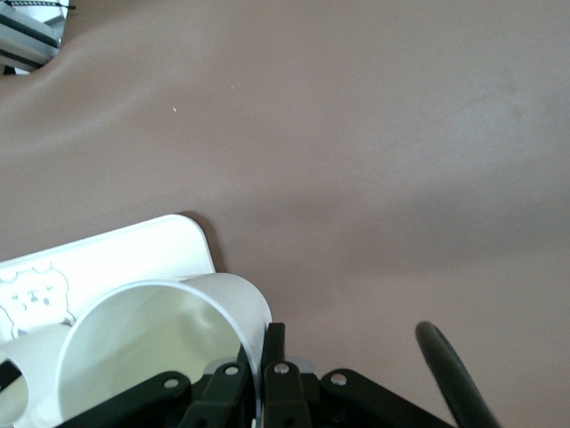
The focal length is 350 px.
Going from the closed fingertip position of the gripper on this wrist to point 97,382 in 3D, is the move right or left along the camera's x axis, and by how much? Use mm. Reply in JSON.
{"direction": "left", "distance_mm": 66}

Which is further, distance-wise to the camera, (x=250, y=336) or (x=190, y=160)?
(x=190, y=160)

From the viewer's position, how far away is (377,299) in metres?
0.332

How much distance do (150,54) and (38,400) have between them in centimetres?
35.7

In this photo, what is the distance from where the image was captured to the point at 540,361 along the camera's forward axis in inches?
12.19

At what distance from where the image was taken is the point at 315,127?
1.068ft

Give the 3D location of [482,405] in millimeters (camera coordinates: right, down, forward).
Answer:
(64, 63, 112)

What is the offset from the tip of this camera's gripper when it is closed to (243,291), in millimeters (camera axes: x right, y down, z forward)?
(-10, -24, 1)

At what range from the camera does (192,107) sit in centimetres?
34.7

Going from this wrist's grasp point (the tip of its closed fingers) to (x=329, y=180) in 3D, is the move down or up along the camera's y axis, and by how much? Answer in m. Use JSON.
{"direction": "up", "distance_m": 0.093}

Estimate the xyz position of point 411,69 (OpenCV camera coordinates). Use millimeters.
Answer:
(110, -129, 304)

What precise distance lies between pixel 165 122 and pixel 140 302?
0.244 m

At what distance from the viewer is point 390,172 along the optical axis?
0.317 meters

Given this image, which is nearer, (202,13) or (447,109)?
(447,109)

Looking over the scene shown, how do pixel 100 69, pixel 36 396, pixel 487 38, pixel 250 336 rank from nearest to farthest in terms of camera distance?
pixel 250 336 → pixel 487 38 → pixel 36 396 → pixel 100 69

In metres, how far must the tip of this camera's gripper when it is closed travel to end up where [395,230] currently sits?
0.199

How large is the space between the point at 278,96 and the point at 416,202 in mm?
163

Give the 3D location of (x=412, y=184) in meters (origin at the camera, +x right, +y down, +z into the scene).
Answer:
(0.115, -0.029, 0.314)

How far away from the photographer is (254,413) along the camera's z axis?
0.414 ft

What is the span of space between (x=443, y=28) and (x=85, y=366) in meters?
0.348

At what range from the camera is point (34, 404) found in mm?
326

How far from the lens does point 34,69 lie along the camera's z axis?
0.371m

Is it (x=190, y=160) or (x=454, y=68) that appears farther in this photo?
(x=190, y=160)

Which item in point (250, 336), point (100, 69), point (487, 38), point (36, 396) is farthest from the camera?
point (100, 69)

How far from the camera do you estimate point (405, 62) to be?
30.4 cm

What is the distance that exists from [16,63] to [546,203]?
525 millimetres

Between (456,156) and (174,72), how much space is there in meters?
0.283
